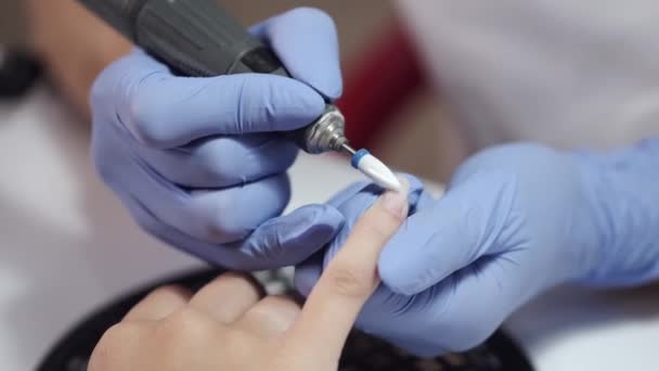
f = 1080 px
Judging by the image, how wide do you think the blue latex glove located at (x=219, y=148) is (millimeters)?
The blue latex glove located at (x=219, y=148) measures 108 mm across.
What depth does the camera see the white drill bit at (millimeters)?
The scene depth at the white drill bit is 442 mm.
